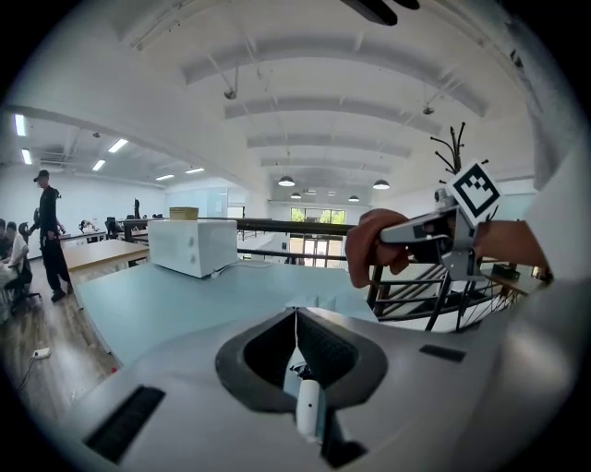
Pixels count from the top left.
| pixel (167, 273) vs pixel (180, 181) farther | Pixel (180, 181) |
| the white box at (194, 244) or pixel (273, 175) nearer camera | The white box at (194, 244) |
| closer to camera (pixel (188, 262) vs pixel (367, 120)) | Pixel (188, 262) |
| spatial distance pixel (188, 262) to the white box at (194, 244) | 0.1 m |
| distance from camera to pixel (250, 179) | 4.6 m |
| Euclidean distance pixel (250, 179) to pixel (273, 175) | 1.2 m |
